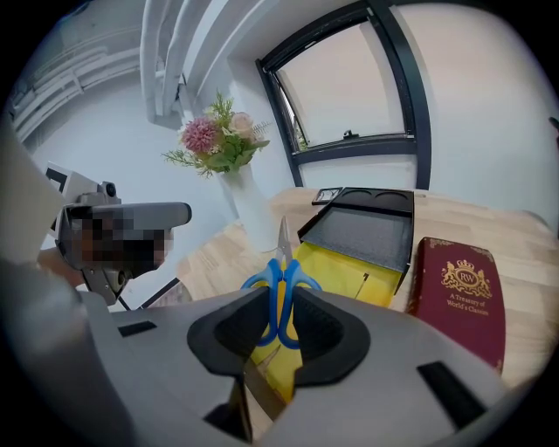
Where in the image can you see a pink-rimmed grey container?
I don't see any pink-rimmed grey container in this image.
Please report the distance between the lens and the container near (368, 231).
About 9 in.
